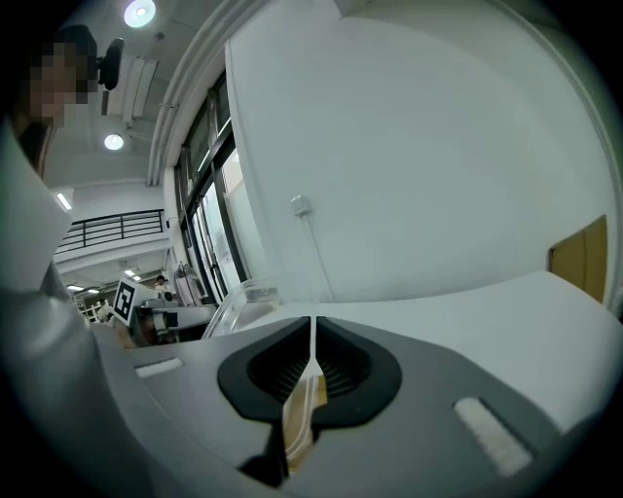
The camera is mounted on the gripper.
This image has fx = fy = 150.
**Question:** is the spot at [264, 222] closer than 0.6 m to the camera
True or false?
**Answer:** false

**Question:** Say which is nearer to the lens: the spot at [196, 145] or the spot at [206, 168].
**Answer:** The spot at [206, 168] sits closer.

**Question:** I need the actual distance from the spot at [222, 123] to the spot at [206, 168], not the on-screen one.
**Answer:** It comes to 0.78 m.

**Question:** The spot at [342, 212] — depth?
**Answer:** The spot at [342, 212] sits about 0.65 m away.

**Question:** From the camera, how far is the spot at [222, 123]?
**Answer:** That's 1.64 m.

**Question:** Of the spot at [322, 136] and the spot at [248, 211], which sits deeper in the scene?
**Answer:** Probably the spot at [248, 211].

